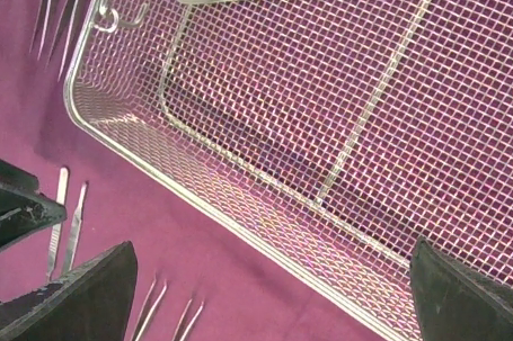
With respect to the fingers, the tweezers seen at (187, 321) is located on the left.
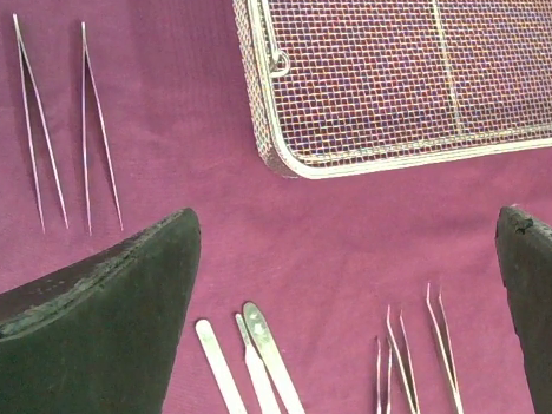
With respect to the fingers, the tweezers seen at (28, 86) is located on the left.
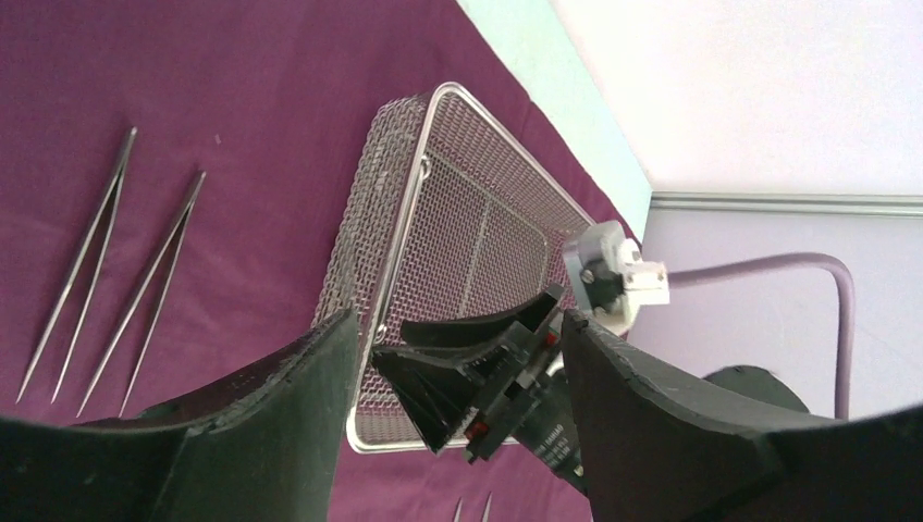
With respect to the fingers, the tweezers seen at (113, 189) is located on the left.
